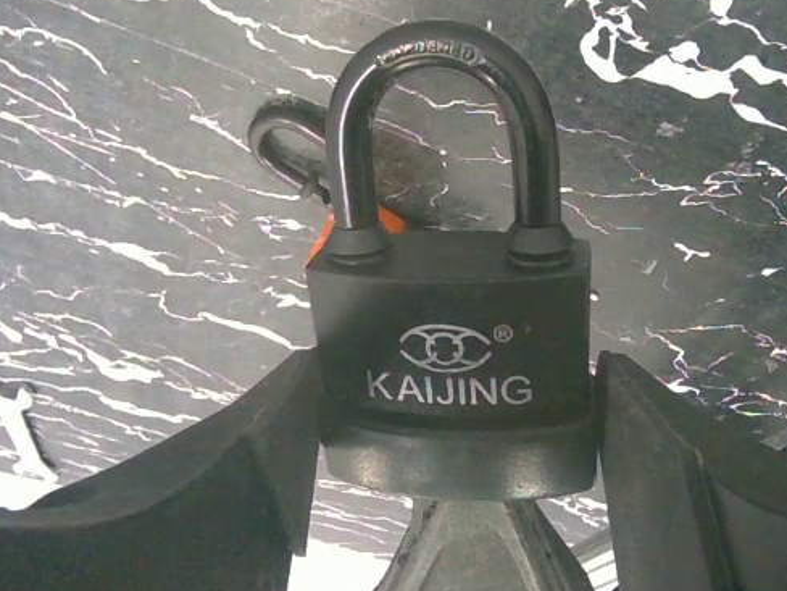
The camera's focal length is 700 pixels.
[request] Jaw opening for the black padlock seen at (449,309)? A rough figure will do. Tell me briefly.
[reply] About 5 centimeters across.
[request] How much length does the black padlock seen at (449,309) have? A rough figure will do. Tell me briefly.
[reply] My estimate is 9 centimeters.
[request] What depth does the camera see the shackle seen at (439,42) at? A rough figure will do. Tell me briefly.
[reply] About 11 centimeters.
